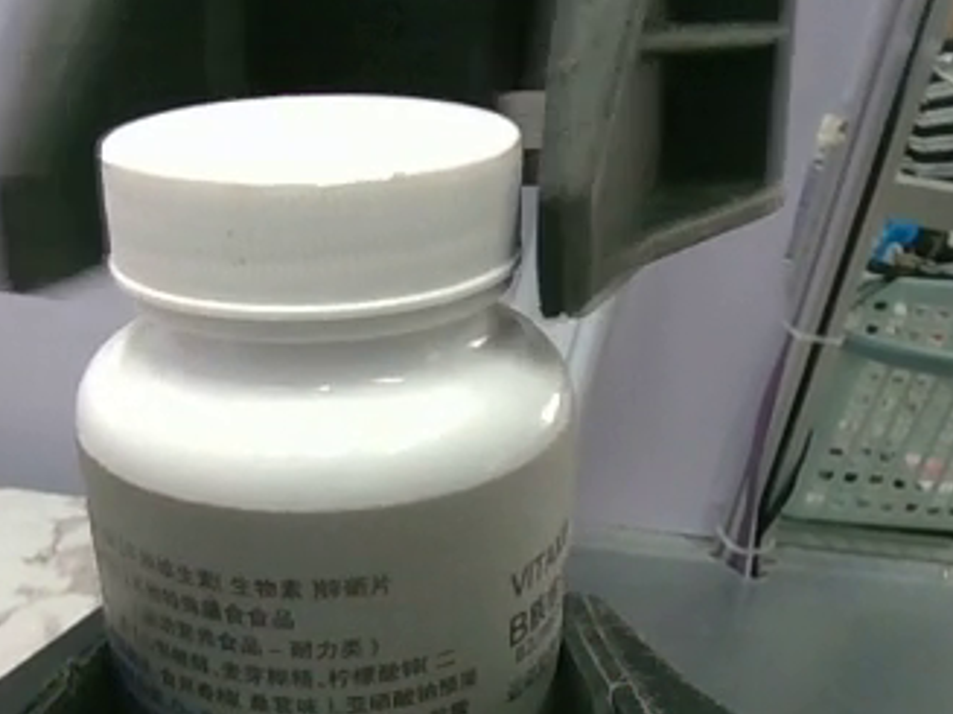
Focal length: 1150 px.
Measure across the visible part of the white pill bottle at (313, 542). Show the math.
Real size ≈ 4.7 cm
Opposite edges: (94, 542), (566, 542)
Size in pixels = 566 - 94 = 472 px
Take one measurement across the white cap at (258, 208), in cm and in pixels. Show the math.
Real size ≈ 3.5 cm
Opposite edges: (106, 208), (514, 208)
Size in pixels = 514 - 106 = 408 px
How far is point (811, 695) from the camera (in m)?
0.719
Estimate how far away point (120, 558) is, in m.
0.110
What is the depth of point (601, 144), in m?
0.109
